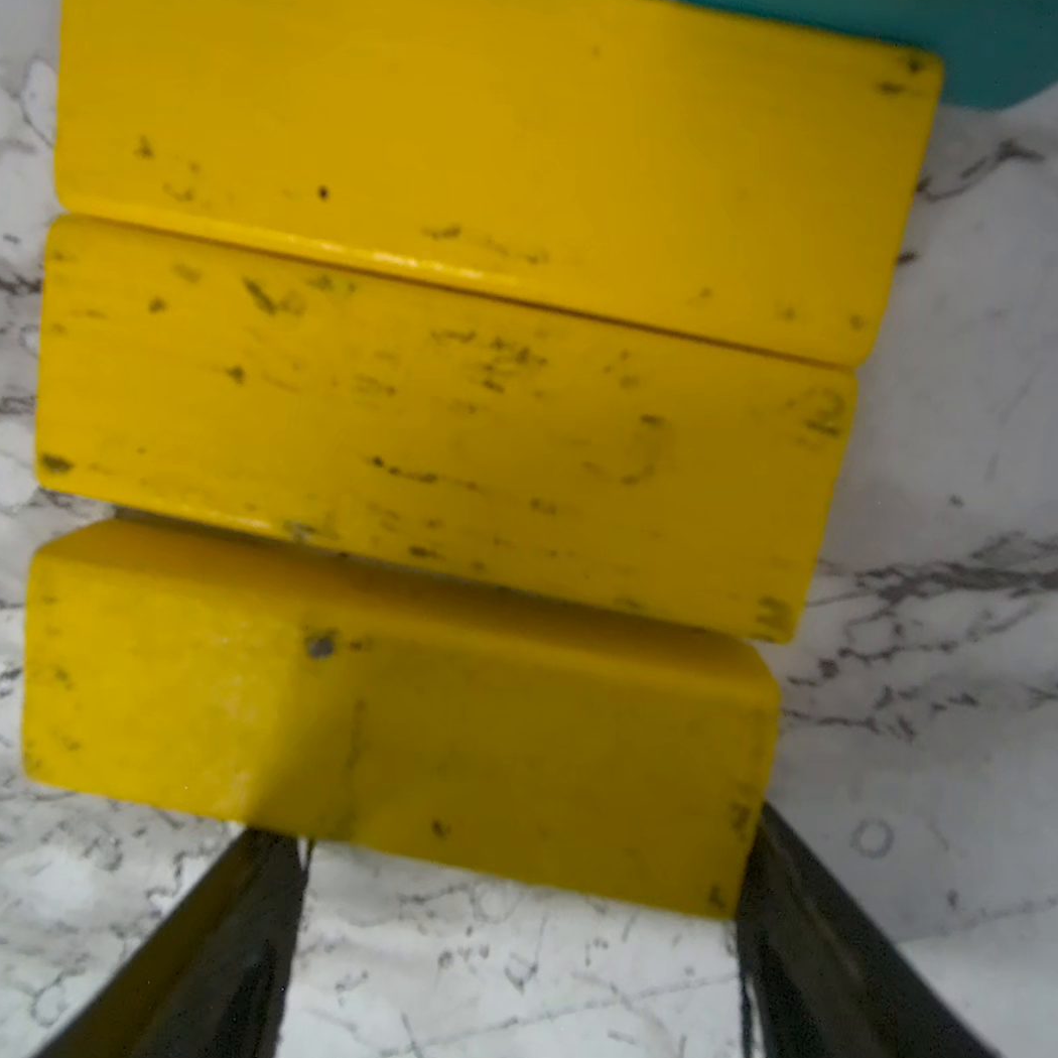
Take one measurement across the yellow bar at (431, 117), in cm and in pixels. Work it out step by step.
Physical size ≈ 8.8 cm
Edge pixels: (62, 43), (907, 213)
Size in the image = √((907 - 62)² + (213 - 43)²) = 862 px
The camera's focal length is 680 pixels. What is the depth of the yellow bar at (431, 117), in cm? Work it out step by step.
Distance = focal length · physical size / size in the image = 680 · 8.8 / 862 = 6.9 cm
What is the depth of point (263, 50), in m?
0.069
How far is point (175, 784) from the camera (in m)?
0.081
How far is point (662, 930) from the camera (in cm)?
10.0
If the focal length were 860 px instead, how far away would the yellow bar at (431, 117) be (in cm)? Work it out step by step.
Distance = focal length · physical size / size in the image = 860 · 8.8 / 862 = 8.8 cm
